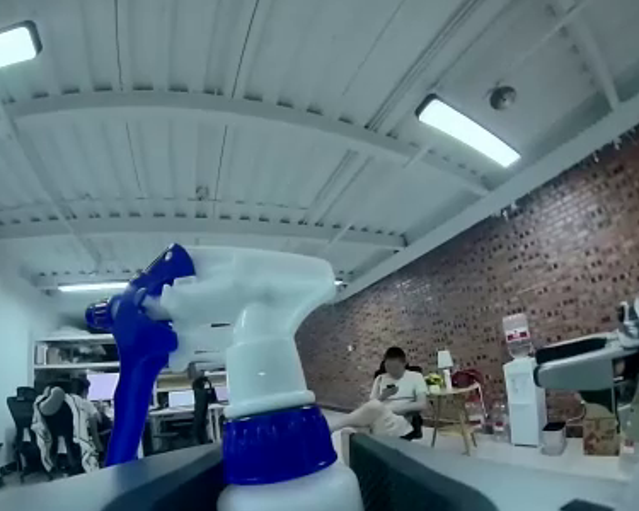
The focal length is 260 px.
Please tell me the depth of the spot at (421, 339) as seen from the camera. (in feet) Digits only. 11.3
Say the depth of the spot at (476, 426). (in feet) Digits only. 7.4
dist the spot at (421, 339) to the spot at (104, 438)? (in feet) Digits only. 13.2
